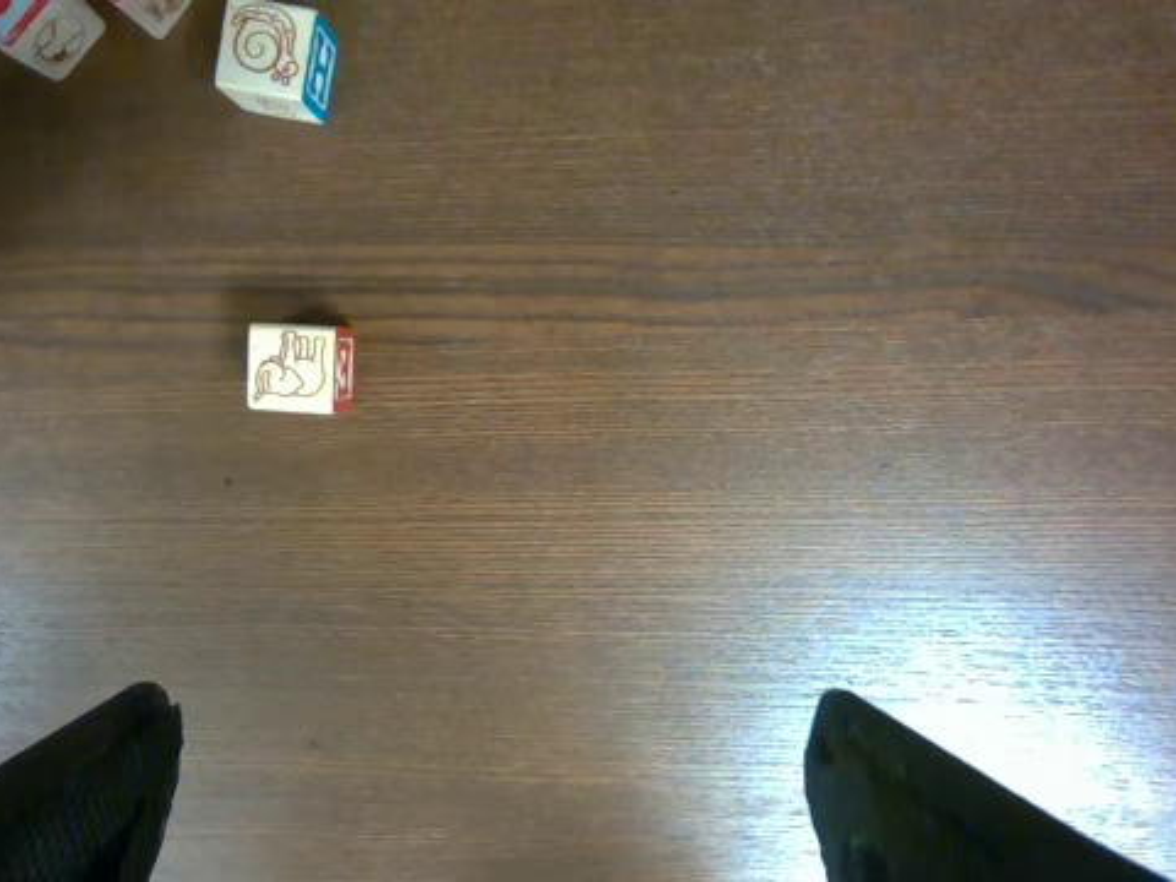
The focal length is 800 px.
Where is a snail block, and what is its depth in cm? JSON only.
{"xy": [280, 50], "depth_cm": 26.3}
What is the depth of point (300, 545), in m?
0.313
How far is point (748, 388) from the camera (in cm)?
29.3
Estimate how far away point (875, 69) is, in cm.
27.9
